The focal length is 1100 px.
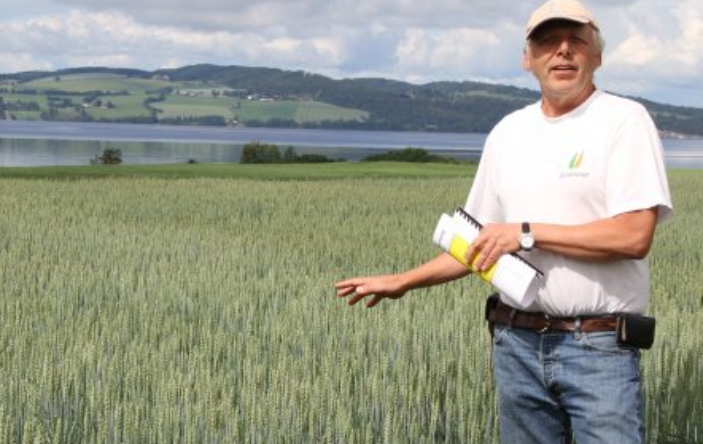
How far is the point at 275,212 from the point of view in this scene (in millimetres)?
22088

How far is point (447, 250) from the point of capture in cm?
426

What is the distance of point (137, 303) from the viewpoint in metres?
9.45

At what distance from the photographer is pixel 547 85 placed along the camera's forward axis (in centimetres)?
410

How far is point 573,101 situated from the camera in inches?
162

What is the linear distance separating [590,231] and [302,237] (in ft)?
43.5

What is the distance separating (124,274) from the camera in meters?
10.9

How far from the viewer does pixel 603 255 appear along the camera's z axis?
3973 millimetres

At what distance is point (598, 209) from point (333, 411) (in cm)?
201

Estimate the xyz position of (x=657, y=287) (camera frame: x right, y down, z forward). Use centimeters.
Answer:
(317, 68, 1172)

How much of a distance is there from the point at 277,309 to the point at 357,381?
2.94 m

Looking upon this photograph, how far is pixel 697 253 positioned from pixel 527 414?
1284cm

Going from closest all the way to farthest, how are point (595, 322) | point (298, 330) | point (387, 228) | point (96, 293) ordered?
point (595, 322)
point (298, 330)
point (96, 293)
point (387, 228)

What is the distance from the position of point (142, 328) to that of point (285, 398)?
2.80m

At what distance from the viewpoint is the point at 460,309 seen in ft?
29.4

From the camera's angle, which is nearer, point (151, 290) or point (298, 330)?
point (298, 330)

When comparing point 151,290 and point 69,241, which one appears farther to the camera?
point 69,241

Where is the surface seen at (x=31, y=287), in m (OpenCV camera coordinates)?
(-2.96, 0.60, 10.02)

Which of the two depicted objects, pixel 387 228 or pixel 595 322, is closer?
pixel 595 322

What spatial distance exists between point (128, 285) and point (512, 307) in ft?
21.8

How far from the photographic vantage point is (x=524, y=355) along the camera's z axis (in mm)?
4205

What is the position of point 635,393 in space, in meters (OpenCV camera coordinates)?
(1.01, 0.61, 4.03)

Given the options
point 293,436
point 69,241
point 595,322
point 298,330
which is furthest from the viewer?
point 69,241
